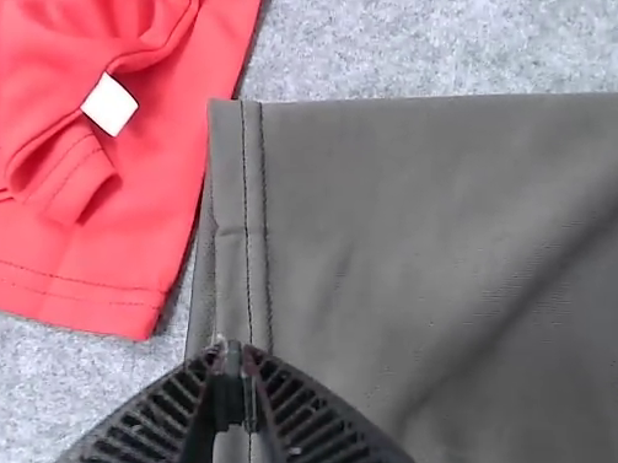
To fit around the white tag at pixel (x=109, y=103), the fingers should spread 1.6 centimeters.
